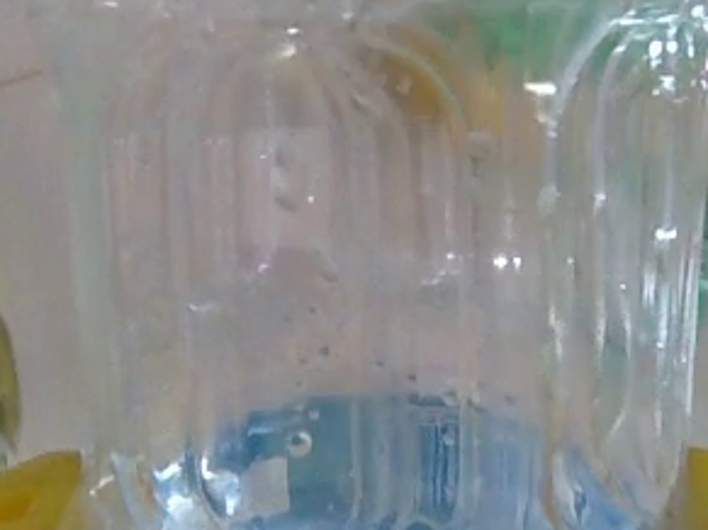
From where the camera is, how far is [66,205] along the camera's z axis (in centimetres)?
23.0

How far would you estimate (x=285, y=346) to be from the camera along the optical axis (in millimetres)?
57

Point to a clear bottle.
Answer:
[383,185]

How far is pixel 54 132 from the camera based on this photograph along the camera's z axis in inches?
8.98

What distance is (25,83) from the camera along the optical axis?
22.6cm

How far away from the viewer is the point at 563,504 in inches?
2.25

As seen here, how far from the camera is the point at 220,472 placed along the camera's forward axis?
0.057m

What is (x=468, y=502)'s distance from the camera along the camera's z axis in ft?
0.185

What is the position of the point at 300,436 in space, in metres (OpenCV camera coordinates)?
(-0.003, 0.010, 0.057)

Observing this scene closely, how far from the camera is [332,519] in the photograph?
0.183 ft

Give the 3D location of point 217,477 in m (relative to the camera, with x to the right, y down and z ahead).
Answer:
(-0.008, 0.012, 0.056)
